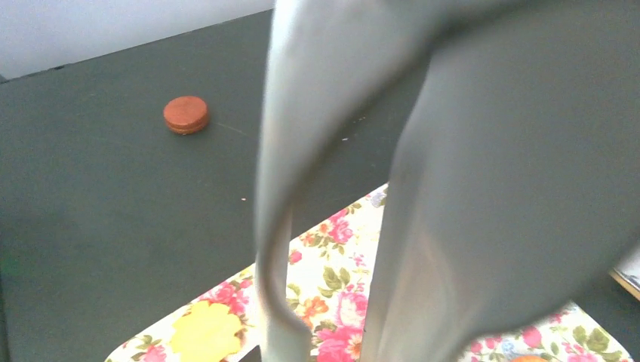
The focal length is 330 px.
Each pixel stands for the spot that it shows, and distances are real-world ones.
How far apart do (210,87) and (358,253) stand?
259mm

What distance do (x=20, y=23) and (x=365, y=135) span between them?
0.450 m

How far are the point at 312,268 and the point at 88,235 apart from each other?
0.608ft

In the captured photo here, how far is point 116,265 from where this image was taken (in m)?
0.252

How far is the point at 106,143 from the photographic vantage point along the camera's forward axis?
32.4cm

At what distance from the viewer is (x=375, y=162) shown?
32.5cm

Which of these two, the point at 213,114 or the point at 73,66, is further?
the point at 73,66

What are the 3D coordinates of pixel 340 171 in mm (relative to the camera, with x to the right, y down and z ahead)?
(23, -10, 316)

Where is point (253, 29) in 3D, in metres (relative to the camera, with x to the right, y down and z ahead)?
(-0.090, -0.218, 0.462)

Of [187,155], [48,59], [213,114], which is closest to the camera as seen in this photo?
[187,155]

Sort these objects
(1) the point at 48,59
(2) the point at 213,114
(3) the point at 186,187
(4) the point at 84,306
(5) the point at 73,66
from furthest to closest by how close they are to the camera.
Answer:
(1) the point at 48,59 → (5) the point at 73,66 → (2) the point at 213,114 → (3) the point at 186,187 → (4) the point at 84,306

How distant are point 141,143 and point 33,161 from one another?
9.6 cm

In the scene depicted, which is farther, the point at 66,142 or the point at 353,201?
the point at 66,142

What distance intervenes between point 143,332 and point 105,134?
21.6 cm

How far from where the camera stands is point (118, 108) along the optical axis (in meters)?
0.354

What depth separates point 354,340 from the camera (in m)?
0.225

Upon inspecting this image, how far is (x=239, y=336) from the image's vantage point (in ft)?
0.726

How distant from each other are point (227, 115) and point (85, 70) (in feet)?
0.639

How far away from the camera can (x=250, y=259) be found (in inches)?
10.21

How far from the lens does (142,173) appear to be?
0.304 m

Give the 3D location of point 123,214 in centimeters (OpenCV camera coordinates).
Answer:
(-16.5, 2.8, 27.8)

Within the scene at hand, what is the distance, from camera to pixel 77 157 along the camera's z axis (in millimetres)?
311

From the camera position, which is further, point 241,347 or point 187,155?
point 187,155
